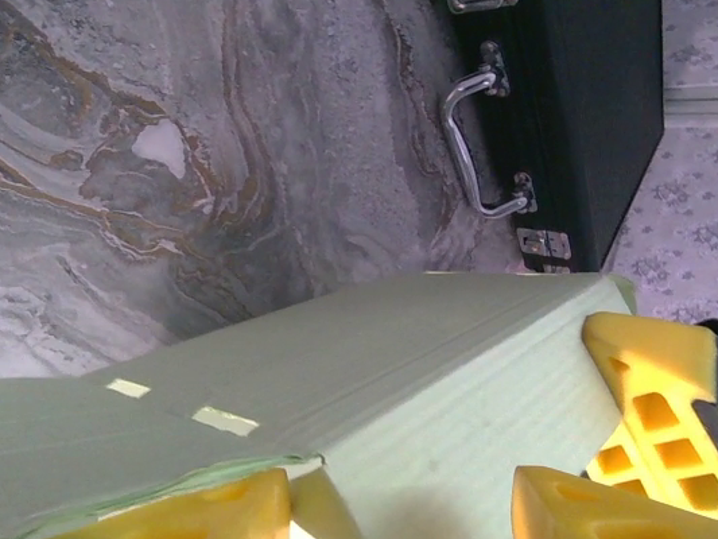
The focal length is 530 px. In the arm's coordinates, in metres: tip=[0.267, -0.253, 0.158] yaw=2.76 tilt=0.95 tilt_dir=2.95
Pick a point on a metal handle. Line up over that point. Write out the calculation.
Metal handle: at (482, 80)
Where the gripper would land: (392, 492)
Offset right in the image ≈ 0.234 m
Offset up in the image ≈ 0.092 m
Image right, in the arm's axes = (cos(yaw), sin(yaw)) = (cos(2.76), sin(2.76)) = (-0.928, 0.372)
Image up, in the arm's axes = (-sin(yaw), cos(yaw)) = (-0.372, -0.928)
Move = offset right * image right + offset up * image up = 0.234 * (-0.928, 0.372) + 0.092 * (-0.372, -0.928) = (-0.251, 0.002) m
Target = tip + move = (0.267, -0.253) + (-0.251, 0.002) = (0.016, -0.251) m
Length of the move = sqrt((-0.251)^2 + 0.002^2) = 0.251 m
Already lined up (within 0.02 m)? 0.251 >= 0.02, so no
